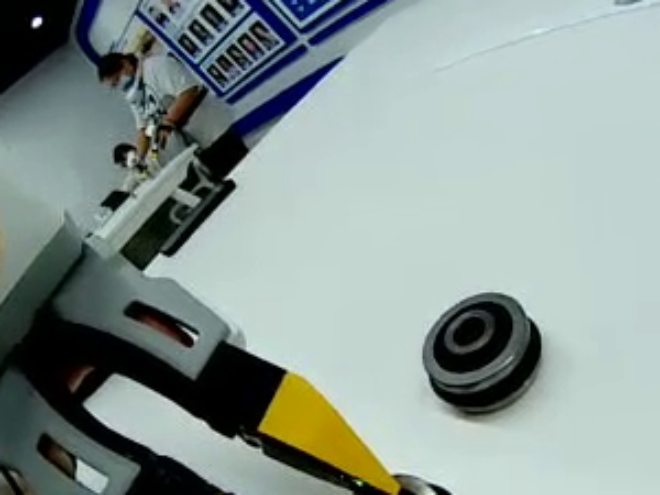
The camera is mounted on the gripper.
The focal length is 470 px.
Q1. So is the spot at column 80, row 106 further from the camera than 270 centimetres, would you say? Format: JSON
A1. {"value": true}

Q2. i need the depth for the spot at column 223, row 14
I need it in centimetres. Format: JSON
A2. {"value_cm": 277.9}

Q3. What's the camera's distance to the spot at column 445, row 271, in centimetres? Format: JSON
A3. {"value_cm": 22.5}

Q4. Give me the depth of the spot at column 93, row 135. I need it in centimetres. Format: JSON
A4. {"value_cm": 388.3}

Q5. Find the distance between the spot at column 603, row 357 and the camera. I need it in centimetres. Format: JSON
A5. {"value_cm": 13.4}

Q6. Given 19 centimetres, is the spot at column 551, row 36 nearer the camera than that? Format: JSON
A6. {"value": false}

